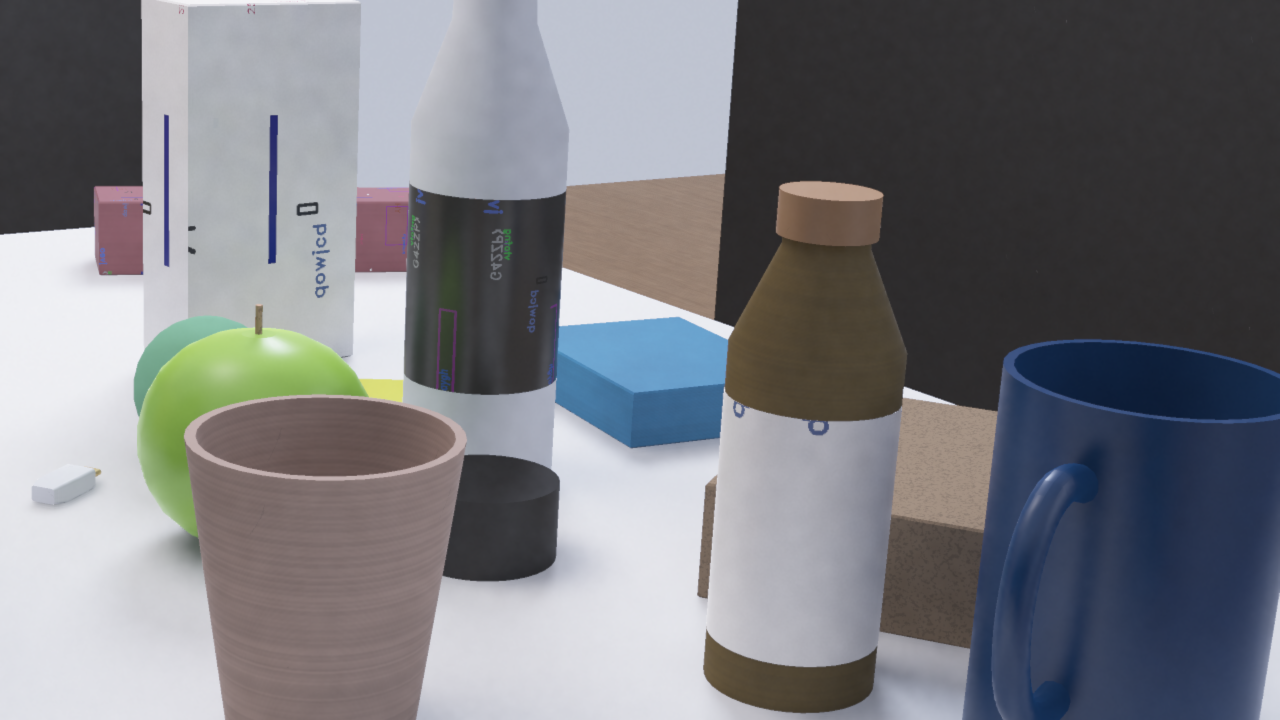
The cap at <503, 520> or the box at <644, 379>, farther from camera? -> The box
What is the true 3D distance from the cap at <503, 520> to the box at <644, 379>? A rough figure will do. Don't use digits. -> Eighteen centimetres
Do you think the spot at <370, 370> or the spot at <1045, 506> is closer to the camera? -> The spot at <1045, 506>
